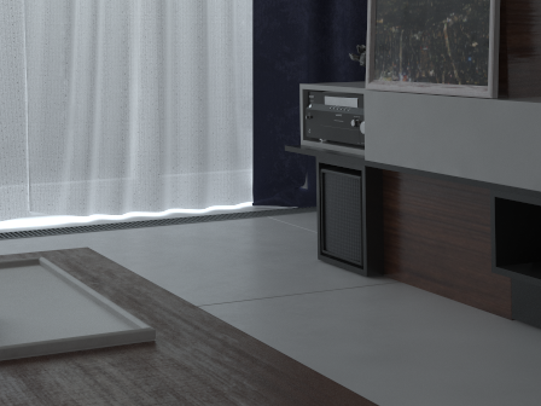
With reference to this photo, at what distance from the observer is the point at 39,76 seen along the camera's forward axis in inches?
145

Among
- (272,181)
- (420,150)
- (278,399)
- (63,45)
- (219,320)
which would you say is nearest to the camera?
(278,399)

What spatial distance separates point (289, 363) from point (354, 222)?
1.95 meters

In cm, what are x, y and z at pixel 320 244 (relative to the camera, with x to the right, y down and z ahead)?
(14, 12, 318)

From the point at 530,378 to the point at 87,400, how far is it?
1.38m

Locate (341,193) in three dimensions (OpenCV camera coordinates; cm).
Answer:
(19, -3, 306)

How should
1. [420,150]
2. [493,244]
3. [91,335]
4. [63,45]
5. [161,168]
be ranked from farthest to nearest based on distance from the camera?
[161,168], [63,45], [420,150], [493,244], [91,335]

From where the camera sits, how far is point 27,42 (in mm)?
3623

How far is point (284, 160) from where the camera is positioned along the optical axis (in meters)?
4.17

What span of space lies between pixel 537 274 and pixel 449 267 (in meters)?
0.34

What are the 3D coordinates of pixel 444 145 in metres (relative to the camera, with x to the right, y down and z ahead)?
(0.41, -0.14, 2.63)

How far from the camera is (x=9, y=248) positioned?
3.33 metres

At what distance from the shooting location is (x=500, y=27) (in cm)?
249

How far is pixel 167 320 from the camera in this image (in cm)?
122

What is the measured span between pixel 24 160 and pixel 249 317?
143 cm

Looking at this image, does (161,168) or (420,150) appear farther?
(161,168)

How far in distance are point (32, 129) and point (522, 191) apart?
6.17 feet

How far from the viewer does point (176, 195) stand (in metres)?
4.02

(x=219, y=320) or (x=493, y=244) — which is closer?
(x=219, y=320)

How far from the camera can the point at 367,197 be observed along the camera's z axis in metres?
2.95

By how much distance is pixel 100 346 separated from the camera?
3.66 ft

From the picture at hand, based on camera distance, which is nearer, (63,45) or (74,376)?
(74,376)

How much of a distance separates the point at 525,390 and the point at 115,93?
2.12 meters
